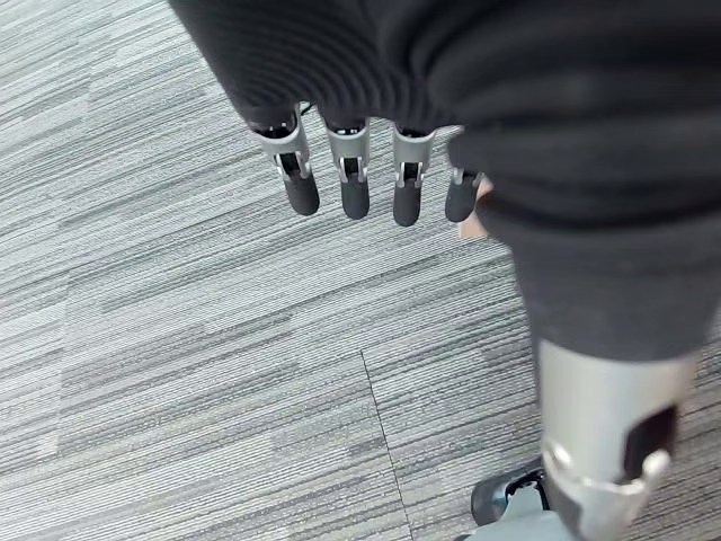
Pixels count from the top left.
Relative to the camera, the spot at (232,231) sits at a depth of 22 inches.
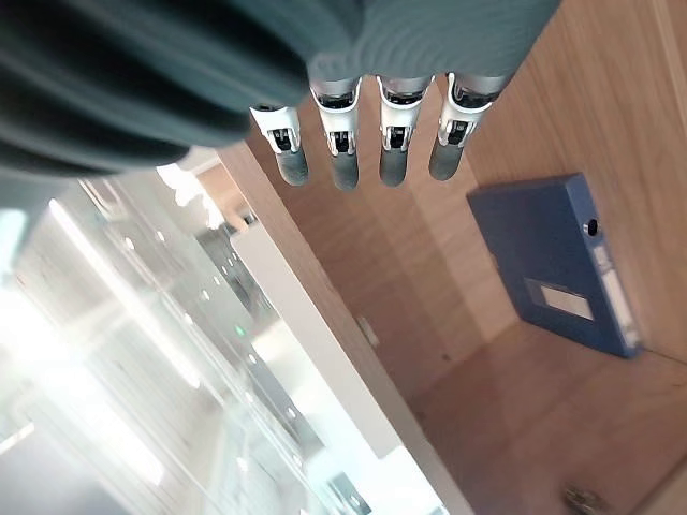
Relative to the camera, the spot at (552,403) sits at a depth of 15 inches.
